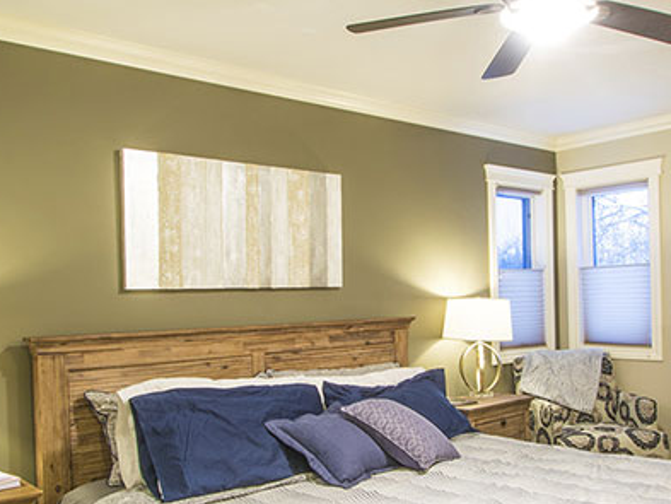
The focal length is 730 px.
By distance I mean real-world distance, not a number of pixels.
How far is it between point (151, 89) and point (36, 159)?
0.66 metres

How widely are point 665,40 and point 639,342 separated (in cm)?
305

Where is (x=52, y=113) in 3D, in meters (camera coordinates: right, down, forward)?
(-1.22, -0.58, 3.38)

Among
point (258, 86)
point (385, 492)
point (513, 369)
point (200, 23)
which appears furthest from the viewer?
point (513, 369)

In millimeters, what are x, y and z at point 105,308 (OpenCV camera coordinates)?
(-1045, 274, 3442)

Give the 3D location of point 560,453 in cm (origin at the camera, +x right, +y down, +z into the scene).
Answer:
(102, 91, 314)

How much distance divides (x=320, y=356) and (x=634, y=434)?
199 cm

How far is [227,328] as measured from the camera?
371 cm

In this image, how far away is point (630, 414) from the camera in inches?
180

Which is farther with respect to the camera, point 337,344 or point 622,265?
point 622,265

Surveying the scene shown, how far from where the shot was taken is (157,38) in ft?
11.5

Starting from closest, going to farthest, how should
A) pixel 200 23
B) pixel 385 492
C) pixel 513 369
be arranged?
pixel 385 492
pixel 200 23
pixel 513 369

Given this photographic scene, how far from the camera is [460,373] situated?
16.2 ft

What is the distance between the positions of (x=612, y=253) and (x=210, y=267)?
311 cm

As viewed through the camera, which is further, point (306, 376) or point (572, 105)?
point (572, 105)

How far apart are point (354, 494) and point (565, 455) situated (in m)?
1.08

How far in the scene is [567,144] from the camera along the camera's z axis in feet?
18.2

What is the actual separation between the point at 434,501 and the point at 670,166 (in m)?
3.47

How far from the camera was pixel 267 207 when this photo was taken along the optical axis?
13.1 ft

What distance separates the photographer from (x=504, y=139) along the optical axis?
17.4ft

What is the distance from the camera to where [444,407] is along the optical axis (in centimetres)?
353

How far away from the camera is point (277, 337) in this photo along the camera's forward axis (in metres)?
3.87
